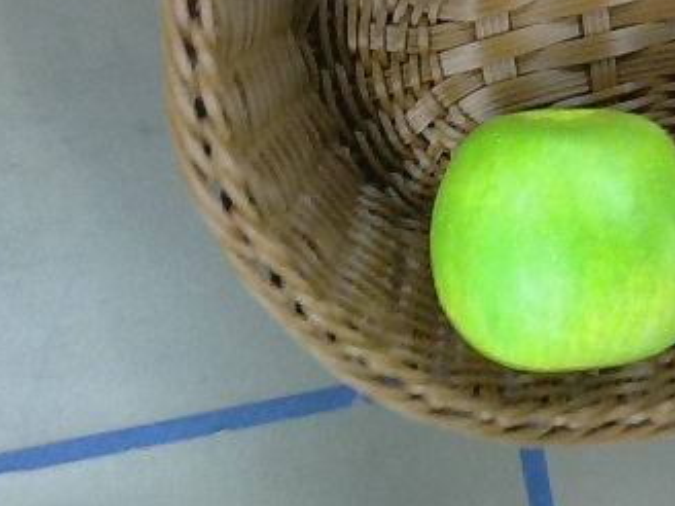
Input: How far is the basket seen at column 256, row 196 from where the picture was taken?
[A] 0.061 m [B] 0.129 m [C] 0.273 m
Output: [C] 0.273 m
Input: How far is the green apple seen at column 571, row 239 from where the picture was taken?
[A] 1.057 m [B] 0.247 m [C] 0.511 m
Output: [B] 0.247 m
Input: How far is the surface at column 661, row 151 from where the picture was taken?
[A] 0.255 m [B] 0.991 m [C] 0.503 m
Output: [A] 0.255 m
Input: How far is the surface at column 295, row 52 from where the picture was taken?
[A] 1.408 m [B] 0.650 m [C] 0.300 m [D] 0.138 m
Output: [C] 0.300 m
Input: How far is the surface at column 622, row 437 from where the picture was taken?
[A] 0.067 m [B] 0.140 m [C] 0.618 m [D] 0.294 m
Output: [D] 0.294 m
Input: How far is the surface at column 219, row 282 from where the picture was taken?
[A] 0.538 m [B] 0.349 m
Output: [B] 0.349 m
